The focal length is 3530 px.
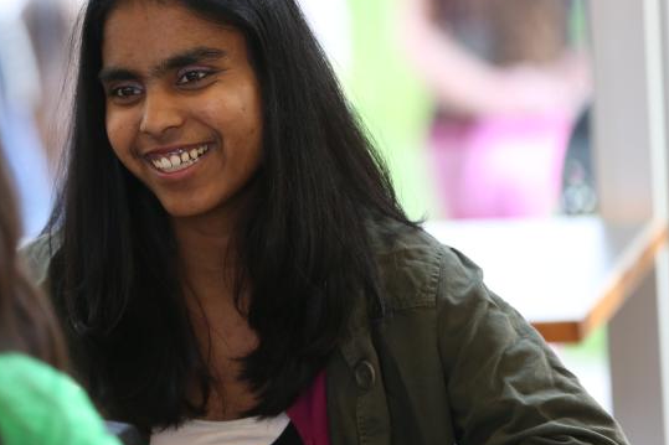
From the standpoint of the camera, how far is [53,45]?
24.1ft

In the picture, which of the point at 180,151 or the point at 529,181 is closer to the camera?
the point at 180,151

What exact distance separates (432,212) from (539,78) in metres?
0.39

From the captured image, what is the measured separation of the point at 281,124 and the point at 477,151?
2921 millimetres

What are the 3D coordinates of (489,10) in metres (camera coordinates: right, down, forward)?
(0.29, -0.40, 6.69)

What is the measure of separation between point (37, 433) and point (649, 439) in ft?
14.2

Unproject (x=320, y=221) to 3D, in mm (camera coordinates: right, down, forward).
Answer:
(-15, -1, 3853)

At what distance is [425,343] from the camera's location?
3.71m

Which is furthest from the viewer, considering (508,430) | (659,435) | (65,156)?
(659,435)

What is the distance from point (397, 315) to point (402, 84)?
10.1 ft

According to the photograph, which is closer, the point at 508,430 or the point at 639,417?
the point at 508,430

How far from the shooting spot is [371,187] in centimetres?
399

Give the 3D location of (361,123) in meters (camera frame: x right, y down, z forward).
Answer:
(0.03, -0.12, 4.09)

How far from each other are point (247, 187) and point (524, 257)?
185 centimetres

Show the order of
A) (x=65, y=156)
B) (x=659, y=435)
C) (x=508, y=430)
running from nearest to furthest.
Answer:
1. (x=508, y=430)
2. (x=65, y=156)
3. (x=659, y=435)

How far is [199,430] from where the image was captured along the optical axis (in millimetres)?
3822

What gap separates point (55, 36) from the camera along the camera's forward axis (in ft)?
24.0

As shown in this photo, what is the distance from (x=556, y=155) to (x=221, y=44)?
9.23ft

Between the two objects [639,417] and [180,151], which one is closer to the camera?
[180,151]

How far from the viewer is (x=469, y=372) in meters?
3.67

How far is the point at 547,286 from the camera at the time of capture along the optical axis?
514cm

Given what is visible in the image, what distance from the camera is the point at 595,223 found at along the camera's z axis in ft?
21.0

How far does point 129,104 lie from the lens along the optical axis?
13.1 feet
